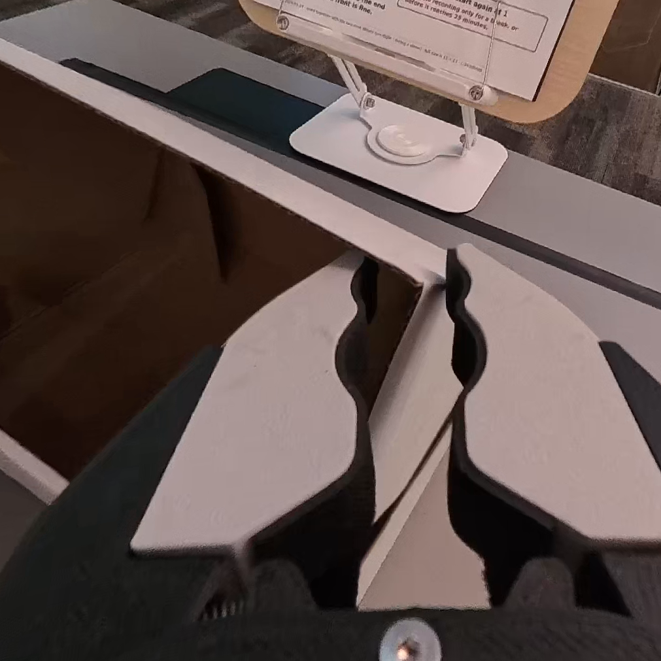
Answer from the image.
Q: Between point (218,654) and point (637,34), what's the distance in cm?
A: approximately 292.4 cm
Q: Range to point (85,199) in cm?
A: approximately 35.1 cm
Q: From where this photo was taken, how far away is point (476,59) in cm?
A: approximately 40.6 cm
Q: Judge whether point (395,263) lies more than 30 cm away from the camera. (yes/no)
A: no
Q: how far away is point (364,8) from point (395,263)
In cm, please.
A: approximately 41.2 cm
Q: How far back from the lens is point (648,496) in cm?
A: approximately 6.4 cm
